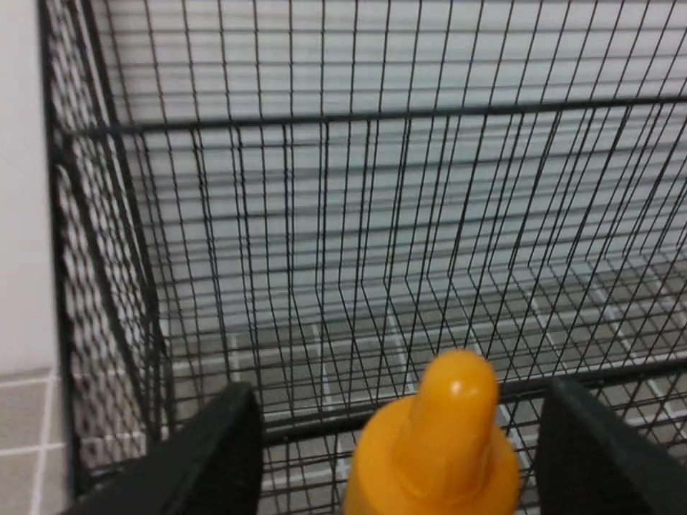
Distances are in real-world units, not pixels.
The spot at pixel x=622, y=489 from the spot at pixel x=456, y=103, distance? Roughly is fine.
Around 25 cm.
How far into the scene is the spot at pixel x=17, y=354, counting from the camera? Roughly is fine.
The spot at pixel x=17, y=354 sits about 35 cm away.
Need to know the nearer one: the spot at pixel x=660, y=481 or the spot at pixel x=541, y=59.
The spot at pixel x=660, y=481 is closer.
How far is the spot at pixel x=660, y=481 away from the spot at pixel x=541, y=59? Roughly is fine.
Estimated: 25 cm.
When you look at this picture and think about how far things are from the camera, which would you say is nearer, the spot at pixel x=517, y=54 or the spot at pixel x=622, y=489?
The spot at pixel x=622, y=489 sits closer.
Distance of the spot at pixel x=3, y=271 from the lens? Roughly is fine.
About 31 cm.
